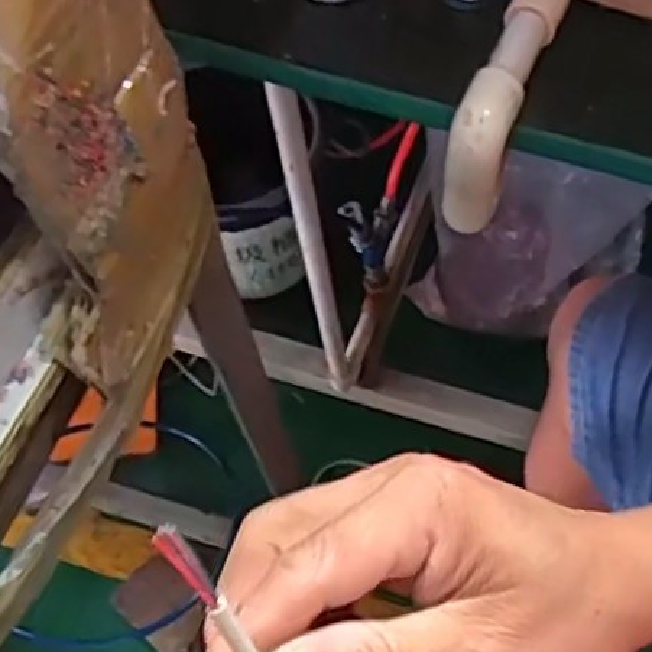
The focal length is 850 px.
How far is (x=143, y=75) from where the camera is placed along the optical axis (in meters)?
0.35

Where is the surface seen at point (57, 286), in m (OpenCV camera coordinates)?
(-0.101, -0.012, 0.353)

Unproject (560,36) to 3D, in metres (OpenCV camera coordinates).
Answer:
(0.126, -0.150, 0.458)

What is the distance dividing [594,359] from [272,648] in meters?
0.43

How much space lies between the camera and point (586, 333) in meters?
0.60

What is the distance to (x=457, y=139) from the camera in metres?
0.41

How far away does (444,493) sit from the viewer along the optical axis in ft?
0.74

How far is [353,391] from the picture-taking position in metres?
1.04

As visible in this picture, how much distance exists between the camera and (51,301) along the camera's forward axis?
0.35 meters

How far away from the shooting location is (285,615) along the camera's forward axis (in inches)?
8.35

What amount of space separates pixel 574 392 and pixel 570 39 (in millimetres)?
253

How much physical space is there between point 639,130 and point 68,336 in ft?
0.93

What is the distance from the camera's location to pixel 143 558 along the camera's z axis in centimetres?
106.2

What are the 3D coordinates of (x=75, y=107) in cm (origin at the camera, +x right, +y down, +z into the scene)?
(-8.3, -7.2, 32.3)

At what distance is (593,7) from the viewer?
466 millimetres
